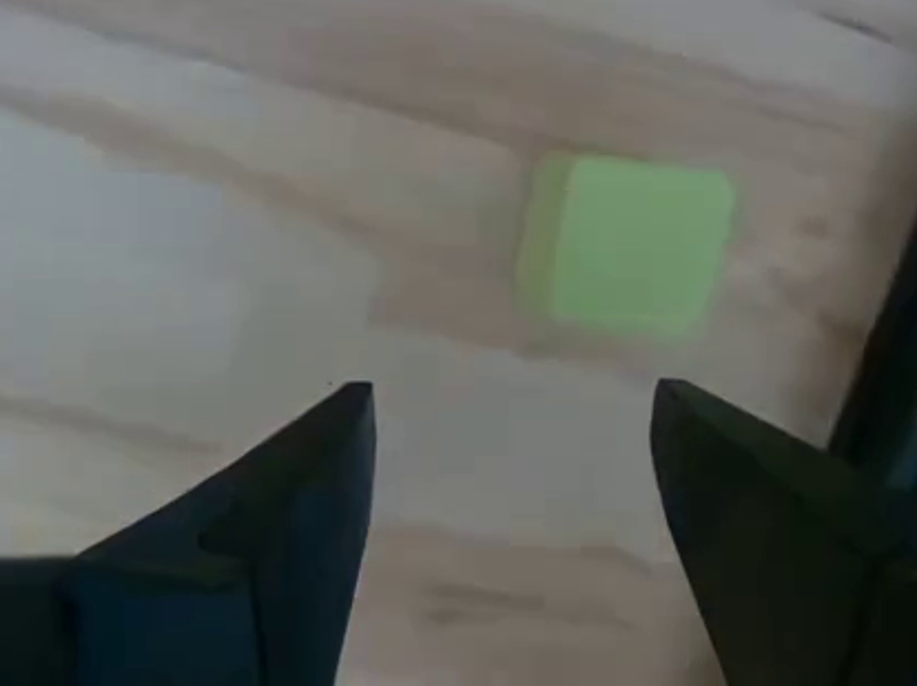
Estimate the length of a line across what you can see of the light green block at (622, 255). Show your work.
Physical size ~ 2.9 cm
Edge pixels: (612, 329), (635, 163)
Size in the image = sqrt((635 - 612)**2 + (329 - 163)**2) = 168 px
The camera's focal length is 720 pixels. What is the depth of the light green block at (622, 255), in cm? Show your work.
Distance from the camera = focal length * physical size / size in the image = 720 * 2.9 / 168 = 12.4 cm
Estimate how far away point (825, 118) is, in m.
0.151
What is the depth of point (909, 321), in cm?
15.5
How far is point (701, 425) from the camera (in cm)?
8.8
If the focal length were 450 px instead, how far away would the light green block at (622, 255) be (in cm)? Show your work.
Distance from the camera = focal length * physical size / size in the image = 450 * 2.9 / 168 = 7.8 cm
